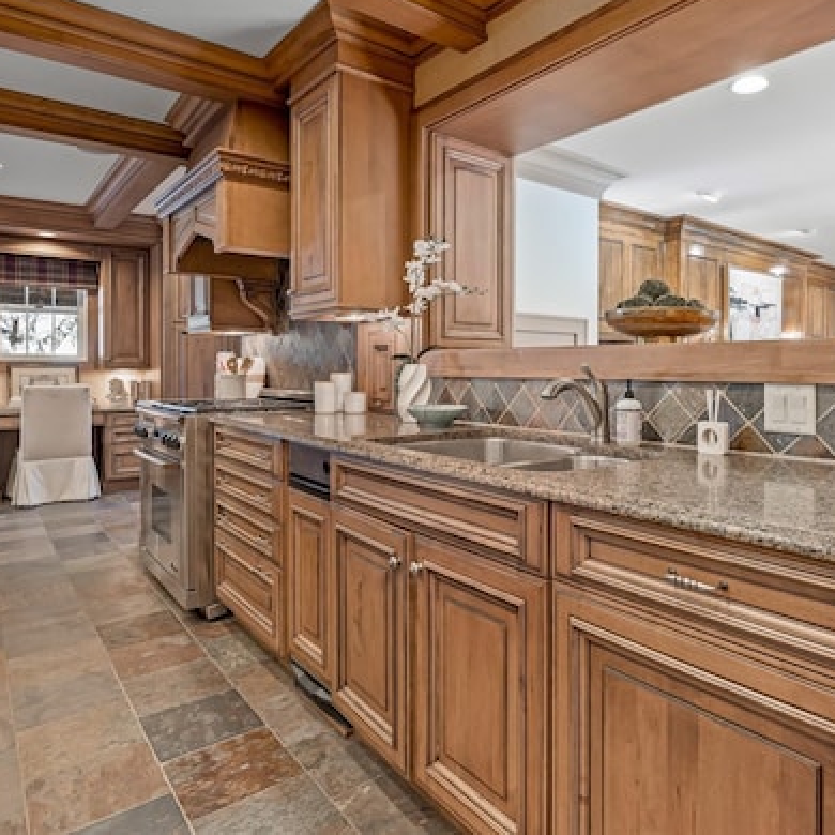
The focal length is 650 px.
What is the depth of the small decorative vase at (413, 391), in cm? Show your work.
Opposite edges: (412, 362), (410, 419)
Real size ≈ 23.4 cm
Size in pixels = √((412 − 410)² + (419 − 362)²) = 57 px
Depth = focal length × real size / size in pixels = 650 × 23.4 / 57 = 266.8 cm
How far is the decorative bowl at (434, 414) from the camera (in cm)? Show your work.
Opposite edges: (407, 411), (468, 411)
Real size ≈ 22.4 cm
Size in pixels = 468 − 407 = 61 px
Depth = focal length × real size / size in pixels = 650 × 22.4 / 61 = 238.7 cm
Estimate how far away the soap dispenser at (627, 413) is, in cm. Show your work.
Opposite edges: (628, 380), (627, 446)
Real size ≈ 19.4 cm
Size in pixels = √((628 − 627)² + (446 − 380)²) = 66 px
Depth = focal length × real size / size in pixels = 650 × 19.4 / 66 = 191.1 cm
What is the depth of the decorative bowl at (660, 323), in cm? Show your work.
Opposite edges: (605, 322), (716, 322)
Real size ≈ 36.6 cm
Size in pixels = 716 − 605 = 111 px
Depth = focal length × real size / size in pixels = 650 × 36.6 / 111 = 214.3 cm
